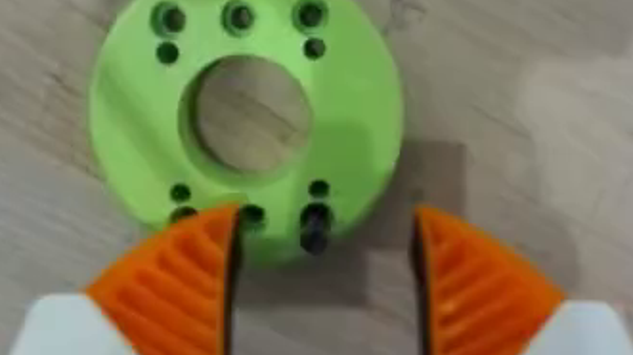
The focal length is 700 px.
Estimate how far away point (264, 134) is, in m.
0.215
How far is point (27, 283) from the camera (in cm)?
22.9
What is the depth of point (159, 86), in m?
0.194
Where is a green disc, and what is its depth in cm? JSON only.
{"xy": [234, 6], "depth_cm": 19.4}
